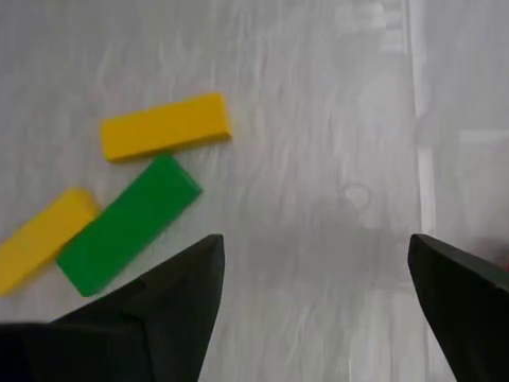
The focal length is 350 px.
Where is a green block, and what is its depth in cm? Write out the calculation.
Pixel: (162, 191)
Endpoints: (71, 281), (184, 170)
Apparent size = sqrt((184 - 71)^2 + (281 - 170)^2) = 158 px
Physical size ≈ 9.3 cm
Distance from the camera = focal length * physical size / apparent size = 350 * 9.3 / 158 = 20.6 cm
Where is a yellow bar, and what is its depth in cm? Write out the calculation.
Pixel: (31, 248)
Endpoints: (26, 224), (53, 258)
Apparent size = sqrt((53 - 26)^2 + (258 - 224)^2) = 43 px
Physical size ≈ 2.7 cm
Distance from the camera = focal length * physical size / apparent size = 350 * 2.7 / 43 = 22.0 cm
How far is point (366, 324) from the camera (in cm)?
19.4
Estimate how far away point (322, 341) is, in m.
0.20
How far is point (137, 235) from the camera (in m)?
0.20
